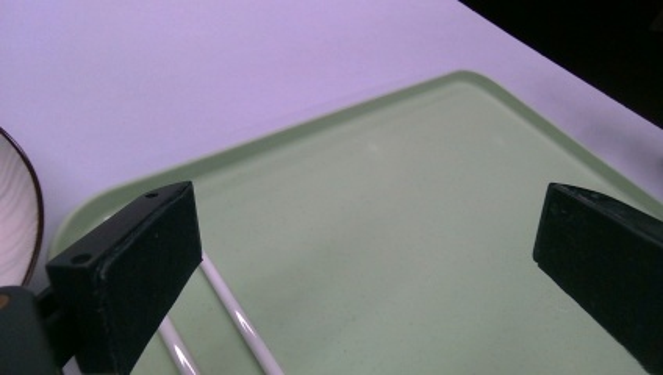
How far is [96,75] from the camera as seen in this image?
0.212 metres

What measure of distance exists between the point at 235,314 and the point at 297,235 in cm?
5.1

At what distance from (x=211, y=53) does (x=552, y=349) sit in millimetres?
296

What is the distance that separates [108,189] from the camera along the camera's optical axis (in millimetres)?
155

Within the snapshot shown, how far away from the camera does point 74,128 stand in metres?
0.183

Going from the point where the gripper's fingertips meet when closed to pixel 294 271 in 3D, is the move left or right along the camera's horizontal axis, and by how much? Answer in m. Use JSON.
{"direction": "left", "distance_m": 0.028}

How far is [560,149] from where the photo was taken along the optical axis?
1.039 ft

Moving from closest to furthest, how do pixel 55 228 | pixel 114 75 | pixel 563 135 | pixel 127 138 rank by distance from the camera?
pixel 55 228 → pixel 127 138 → pixel 114 75 → pixel 563 135

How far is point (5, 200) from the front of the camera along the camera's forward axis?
134 mm

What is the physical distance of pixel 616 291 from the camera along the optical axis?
68 mm

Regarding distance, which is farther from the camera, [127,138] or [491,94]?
[491,94]

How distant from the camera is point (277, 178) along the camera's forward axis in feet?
0.653

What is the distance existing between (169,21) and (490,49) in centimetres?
38.0

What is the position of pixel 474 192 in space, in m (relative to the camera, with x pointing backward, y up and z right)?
(-0.243, -0.004, 0.103)

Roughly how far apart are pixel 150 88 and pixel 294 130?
0.098m

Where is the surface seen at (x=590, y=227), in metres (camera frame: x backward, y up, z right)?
(-0.074, -0.009, 0.057)

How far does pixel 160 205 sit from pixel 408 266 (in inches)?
5.65

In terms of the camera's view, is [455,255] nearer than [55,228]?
No

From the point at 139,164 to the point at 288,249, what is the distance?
0.092 meters

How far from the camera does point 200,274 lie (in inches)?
6.02

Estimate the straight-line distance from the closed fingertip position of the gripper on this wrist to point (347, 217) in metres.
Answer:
0.086

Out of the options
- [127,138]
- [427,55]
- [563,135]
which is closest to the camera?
[127,138]

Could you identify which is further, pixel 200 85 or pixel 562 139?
pixel 562 139

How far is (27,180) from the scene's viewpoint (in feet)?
0.422

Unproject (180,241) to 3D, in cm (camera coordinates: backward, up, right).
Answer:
(-8.2, -1.3, -3.6)

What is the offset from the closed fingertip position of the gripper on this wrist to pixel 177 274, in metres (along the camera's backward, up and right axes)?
(0.031, -0.019, -0.046)

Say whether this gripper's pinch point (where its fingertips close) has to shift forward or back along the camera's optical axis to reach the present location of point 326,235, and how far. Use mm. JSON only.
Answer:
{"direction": "forward", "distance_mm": 74}
